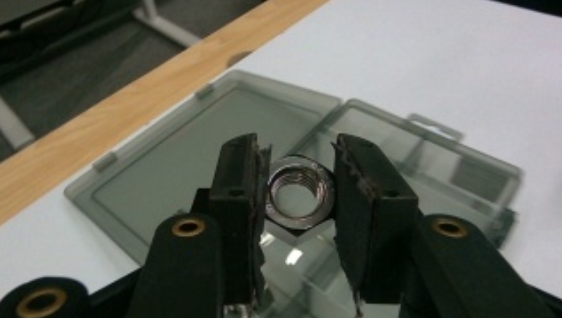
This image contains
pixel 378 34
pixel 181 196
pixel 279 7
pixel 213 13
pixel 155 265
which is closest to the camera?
pixel 155 265

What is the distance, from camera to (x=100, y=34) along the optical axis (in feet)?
5.628

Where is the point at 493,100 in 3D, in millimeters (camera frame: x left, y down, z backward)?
(-194, -54, -361)

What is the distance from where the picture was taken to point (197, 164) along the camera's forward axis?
0.318 m

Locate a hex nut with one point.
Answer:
(296,192)

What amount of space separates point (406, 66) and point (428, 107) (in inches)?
2.53

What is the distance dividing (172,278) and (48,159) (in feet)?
1.218

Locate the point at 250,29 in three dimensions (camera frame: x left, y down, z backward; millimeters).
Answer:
(41, -173, -510)

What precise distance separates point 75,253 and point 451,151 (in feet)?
0.914

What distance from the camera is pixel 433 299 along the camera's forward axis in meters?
0.063

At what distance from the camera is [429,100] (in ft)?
1.196

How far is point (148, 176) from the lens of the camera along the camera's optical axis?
31.0 cm

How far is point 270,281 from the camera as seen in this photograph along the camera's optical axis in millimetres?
244

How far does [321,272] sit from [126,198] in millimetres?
160

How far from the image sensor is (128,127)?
39.0cm

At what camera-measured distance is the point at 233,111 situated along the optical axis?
360mm

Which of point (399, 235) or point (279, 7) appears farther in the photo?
point (279, 7)

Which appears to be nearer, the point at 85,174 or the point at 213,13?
the point at 85,174
